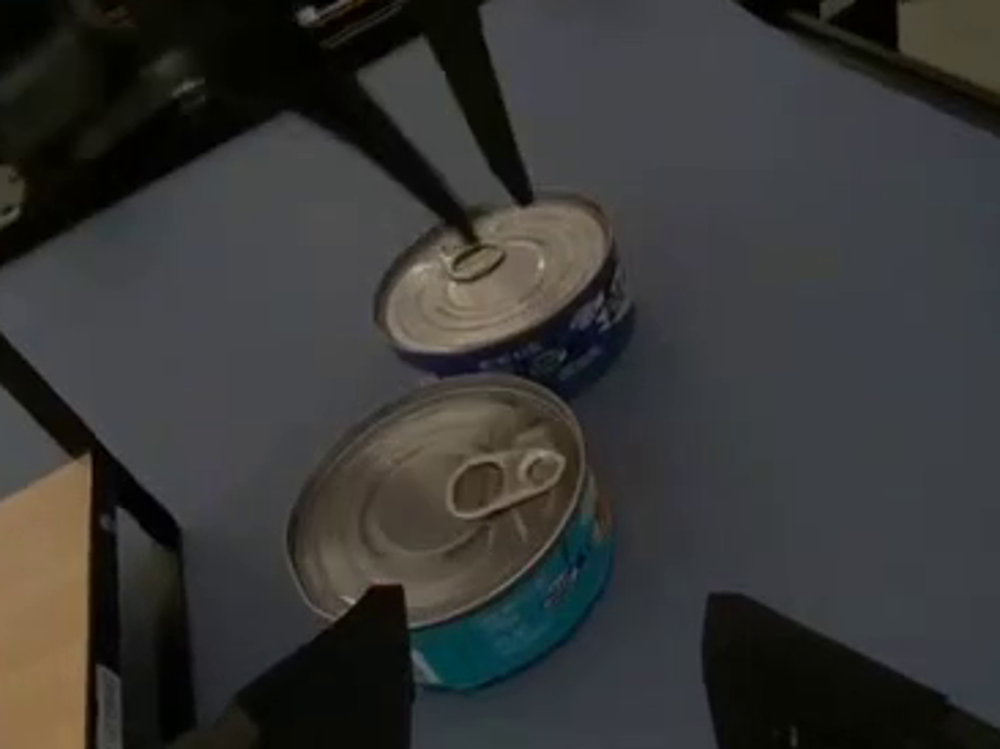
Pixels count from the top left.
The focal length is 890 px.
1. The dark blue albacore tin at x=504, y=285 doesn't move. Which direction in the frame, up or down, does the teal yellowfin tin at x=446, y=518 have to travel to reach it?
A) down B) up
B
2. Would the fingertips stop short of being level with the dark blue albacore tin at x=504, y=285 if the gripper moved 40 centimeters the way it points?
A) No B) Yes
A
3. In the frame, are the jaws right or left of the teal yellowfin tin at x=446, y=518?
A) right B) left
A
